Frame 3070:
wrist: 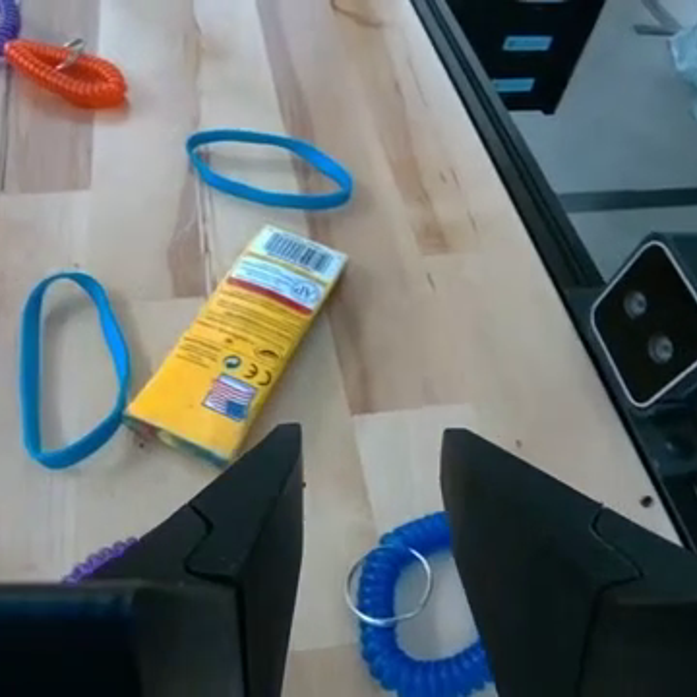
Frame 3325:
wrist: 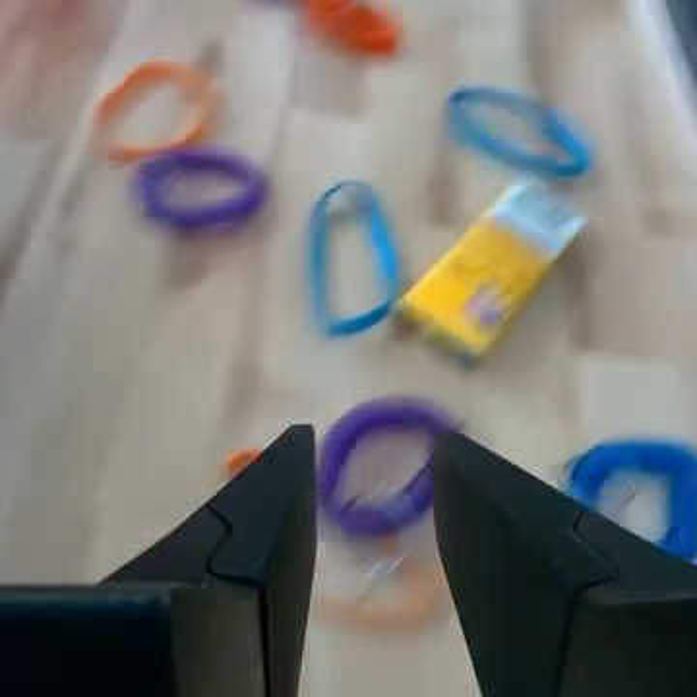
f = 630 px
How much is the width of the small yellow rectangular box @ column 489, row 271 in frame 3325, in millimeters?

~37 mm.

